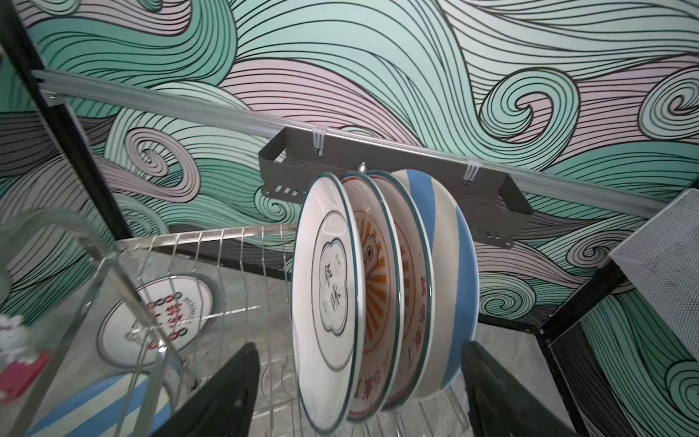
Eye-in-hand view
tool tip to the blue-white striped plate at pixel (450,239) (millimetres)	126
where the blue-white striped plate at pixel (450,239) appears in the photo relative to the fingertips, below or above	above
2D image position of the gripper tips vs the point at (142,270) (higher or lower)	lower
